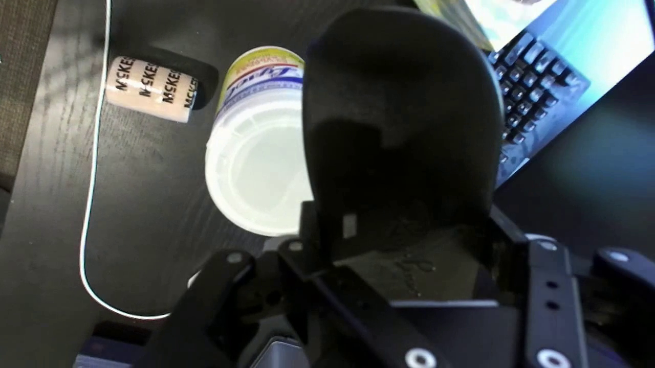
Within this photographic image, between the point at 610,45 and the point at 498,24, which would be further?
the point at 610,45

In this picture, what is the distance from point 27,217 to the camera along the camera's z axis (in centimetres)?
46.4

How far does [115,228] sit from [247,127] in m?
0.36

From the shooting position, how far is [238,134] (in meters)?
0.23

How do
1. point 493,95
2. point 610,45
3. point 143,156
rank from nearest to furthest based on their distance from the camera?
point 493,95
point 143,156
point 610,45

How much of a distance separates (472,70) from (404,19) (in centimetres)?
2.7

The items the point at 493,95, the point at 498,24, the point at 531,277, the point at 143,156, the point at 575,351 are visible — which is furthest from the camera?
the point at 143,156

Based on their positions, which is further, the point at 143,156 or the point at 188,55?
the point at 143,156

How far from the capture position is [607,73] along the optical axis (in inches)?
20.38

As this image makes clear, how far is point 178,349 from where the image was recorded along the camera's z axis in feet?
0.26

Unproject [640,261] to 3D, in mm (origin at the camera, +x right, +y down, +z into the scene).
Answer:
(92, 23, 111)

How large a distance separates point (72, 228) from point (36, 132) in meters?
0.13

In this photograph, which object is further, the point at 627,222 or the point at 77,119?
the point at 627,222

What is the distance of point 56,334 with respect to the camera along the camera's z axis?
55.5cm

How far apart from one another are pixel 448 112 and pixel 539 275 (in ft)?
0.18

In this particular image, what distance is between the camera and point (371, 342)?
0.07 metres

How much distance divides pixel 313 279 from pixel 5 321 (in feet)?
2.13

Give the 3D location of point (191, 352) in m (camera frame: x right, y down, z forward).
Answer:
(-0.029, 0.035, 0.079)

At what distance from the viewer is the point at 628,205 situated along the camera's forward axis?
576 mm

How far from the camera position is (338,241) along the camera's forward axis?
0.14m

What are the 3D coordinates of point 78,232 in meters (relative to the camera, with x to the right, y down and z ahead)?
(-0.324, 0.061, 0.484)

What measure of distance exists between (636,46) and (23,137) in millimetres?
770

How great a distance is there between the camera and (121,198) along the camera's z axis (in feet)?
1.55
